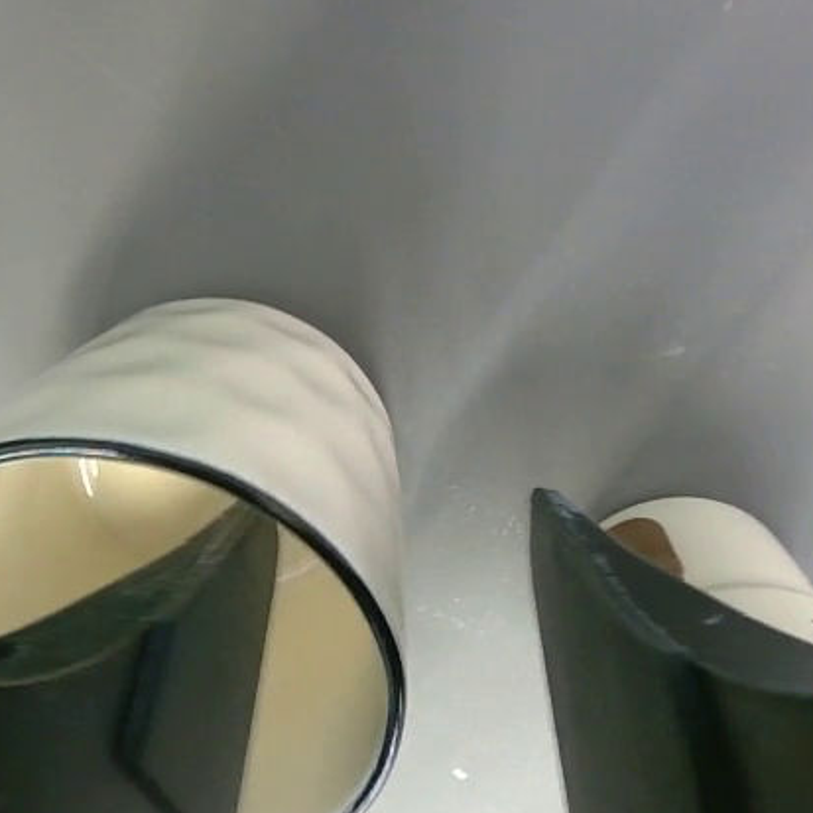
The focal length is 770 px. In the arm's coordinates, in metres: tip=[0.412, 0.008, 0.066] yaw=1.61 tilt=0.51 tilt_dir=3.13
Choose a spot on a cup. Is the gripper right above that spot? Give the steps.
Cup: at (711, 546)
Where the gripper would land: (397, 429)
Gap right in the image ≈ 0.070 m
Gap up in the image ≈ -0.020 m
Image right, in the arm's axes = (cos(yaw), sin(yaw)) = (cos(1.61), sin(1.61)) = (-0.039, 0.999)
Image up, in the arm's axes = (-sin(yaw), cos(yaw)) = (-0.999, -0.039)
Move = gap right × image right + gap up × image up = 0.070 × (-0.039, 0.999) + (-0.020) × (-0.999, -0.039) = (0.017, 0.071) m
New position = tip + move = (0.412, 0.008) + (0.017, 0.071) = (0.429, 0.079) m
Distance to move = √(0.017² + 0.071²) = 0.073 m
Lined up (within 0.02 m)? 0.073 ≥ 0.02, so no
